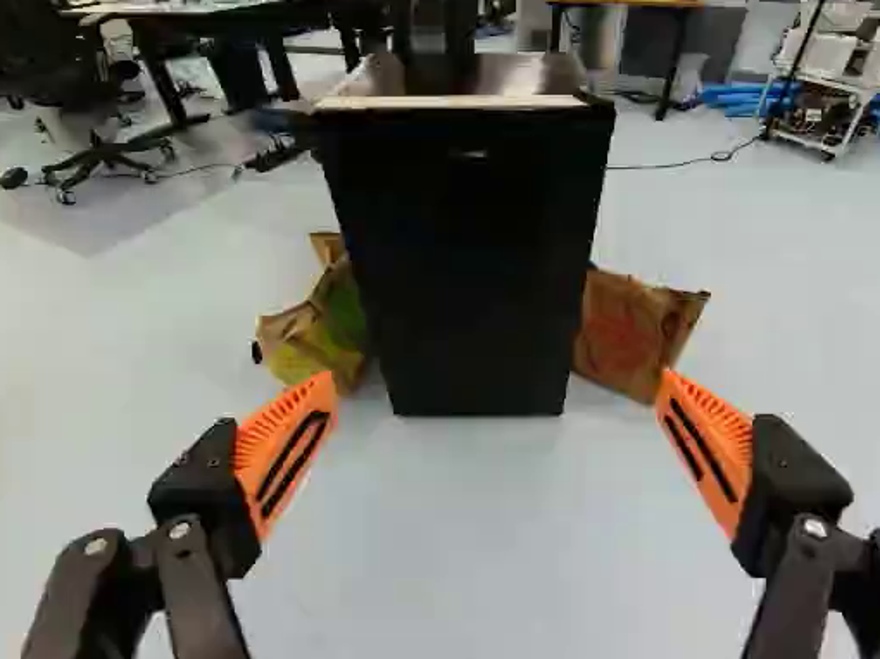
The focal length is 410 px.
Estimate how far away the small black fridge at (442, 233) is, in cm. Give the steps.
Physical size ≈ 44.2 cm
Endpoints: (343, 233), (591, 235)
Size in the image = √((591 - 343)² + (235 - 233)²) = 248 px
Depth = focal length × physical size / size in the image = 410 × 44.2 / 248 = 73.1 cm
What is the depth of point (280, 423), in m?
0.14
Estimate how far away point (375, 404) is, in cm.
114.2
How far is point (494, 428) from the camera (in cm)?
108.2
